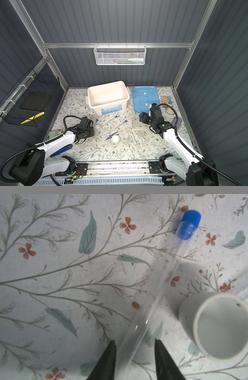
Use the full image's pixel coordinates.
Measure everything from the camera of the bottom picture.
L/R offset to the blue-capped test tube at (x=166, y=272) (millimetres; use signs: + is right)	32
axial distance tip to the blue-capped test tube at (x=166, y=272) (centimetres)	4
